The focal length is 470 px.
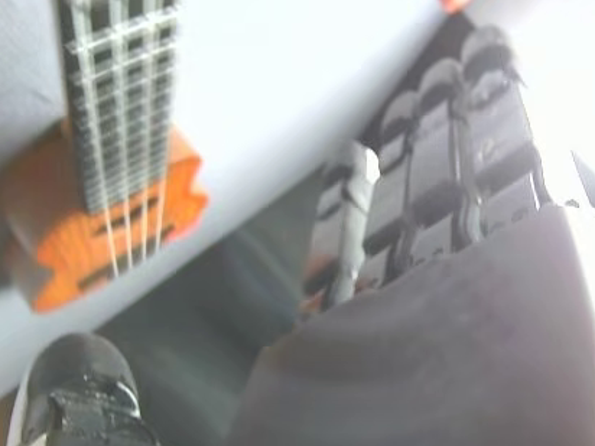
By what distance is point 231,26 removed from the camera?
0.693 feet

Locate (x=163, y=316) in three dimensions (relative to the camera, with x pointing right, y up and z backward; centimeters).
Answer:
(-18.3, -12.9, -68.5)

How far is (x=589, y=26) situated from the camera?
35.5 centimetres

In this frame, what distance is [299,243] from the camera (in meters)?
0.74

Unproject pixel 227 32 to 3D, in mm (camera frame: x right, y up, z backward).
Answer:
(-31, 85, -213)

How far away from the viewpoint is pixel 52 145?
7.80 inches

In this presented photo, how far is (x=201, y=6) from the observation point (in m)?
0.18

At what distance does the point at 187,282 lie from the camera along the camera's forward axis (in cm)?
69.8

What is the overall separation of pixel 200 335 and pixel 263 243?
0.518 ft

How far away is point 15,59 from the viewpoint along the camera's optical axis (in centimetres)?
14.8

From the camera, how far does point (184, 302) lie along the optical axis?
0.69 meters

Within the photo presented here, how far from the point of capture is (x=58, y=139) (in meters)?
0.20

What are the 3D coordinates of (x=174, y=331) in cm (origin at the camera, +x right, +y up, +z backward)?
(-16.9, -15.0, -68.7)
